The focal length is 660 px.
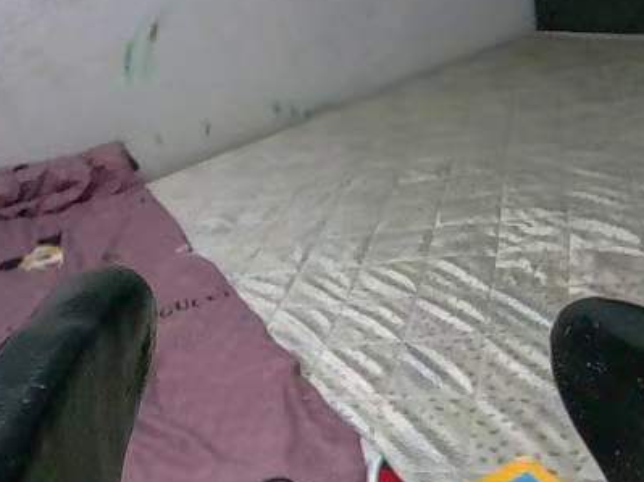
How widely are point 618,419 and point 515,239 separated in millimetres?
837

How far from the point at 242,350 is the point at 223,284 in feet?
0.586

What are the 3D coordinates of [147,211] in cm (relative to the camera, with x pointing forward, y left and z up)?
(121.3, 32.3, 5.2)

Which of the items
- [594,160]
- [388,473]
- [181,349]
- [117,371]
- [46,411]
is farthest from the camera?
[594,160]

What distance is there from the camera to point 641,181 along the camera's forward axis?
962 mm

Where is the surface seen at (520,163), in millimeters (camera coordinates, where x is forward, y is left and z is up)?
(1113, -334, 130)

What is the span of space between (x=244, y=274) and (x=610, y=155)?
0.620 m

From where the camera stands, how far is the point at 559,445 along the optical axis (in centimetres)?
56.6

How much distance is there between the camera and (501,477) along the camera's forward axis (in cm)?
54.0

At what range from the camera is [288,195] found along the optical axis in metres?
1.215

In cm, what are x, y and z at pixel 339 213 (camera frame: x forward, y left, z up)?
(109.0, -2.9, 4.4)

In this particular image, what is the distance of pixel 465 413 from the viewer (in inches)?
24.54

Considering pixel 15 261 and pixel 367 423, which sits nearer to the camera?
pixel 367 423

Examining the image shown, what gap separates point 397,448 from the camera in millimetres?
602

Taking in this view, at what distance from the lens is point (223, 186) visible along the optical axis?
52.43 inches

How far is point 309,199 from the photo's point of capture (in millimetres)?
1178

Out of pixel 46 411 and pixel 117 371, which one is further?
pixel 117 371

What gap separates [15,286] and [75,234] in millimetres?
163

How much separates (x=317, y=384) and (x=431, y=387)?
125 millimetres

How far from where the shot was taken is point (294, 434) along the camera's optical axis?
609mm

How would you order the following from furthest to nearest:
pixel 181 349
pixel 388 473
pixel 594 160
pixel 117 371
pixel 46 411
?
pixel 594 160 → pixel 181 349 → pixel 388 473 → pixel 117 371 → pixel 46 411

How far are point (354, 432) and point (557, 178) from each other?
0.613 meters

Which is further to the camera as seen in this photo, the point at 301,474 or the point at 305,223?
the point at 305,223
